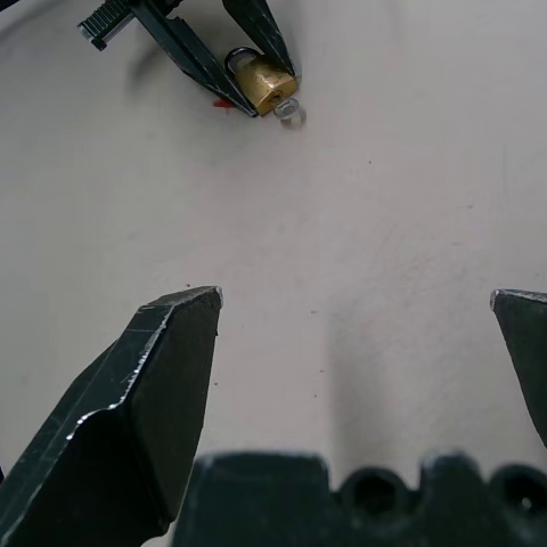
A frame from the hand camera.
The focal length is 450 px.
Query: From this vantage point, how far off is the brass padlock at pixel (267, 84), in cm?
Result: 20.3 centimeters.
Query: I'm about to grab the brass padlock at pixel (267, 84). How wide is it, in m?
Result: 0.019 meters.
